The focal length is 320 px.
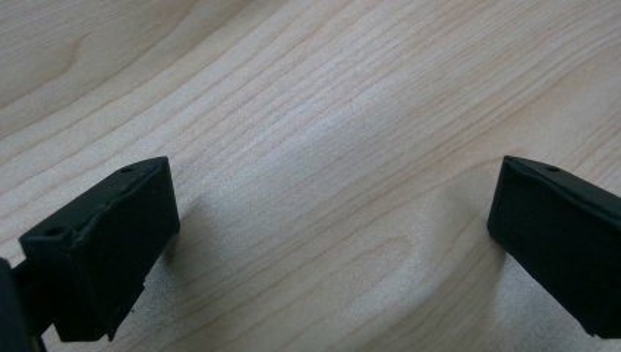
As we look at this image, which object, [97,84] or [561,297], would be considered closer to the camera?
[561,297]

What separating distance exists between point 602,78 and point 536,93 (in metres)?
0.027

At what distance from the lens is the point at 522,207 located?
75 millimetres

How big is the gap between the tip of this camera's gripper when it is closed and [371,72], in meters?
0.043

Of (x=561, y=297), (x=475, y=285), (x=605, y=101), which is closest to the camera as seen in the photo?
(x=561, y=297)

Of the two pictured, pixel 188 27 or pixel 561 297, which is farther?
pixel 188 27

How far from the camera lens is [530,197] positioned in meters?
0.072

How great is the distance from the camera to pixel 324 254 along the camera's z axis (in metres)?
0.094

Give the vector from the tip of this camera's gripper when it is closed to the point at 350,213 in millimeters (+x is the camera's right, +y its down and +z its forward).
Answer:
(3, 10, -13)

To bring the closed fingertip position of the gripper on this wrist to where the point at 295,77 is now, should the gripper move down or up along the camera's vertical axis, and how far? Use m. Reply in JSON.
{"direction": "up", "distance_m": 0.039}

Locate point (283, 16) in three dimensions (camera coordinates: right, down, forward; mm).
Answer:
(-11, -65, 129)

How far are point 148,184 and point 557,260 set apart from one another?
9.0 cm

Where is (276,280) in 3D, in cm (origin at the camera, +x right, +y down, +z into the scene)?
(-1.0, 3.0, 9.1)

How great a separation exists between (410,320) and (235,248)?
0.054 meters

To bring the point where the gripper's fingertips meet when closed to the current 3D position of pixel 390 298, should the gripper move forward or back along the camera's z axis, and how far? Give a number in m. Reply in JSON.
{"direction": "back", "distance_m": 0.022}

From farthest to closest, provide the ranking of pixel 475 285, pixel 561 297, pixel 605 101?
pixel 605 101 > pixel 475 285 > pixel 561 297

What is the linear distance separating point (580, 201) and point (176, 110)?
0.115 metres

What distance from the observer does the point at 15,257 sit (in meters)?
0.092

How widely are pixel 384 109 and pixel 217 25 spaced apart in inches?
2.93

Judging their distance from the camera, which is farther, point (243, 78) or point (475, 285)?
point (243, 78)

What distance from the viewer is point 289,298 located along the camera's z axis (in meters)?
0.089

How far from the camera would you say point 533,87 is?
11.7 centimetres

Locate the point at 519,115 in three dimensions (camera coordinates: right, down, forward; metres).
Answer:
(0.074, -0.022, 0.112)

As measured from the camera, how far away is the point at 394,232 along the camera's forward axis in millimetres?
96

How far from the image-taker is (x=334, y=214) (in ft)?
0.322

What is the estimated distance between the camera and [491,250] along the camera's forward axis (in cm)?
9.5

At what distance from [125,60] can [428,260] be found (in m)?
0.128
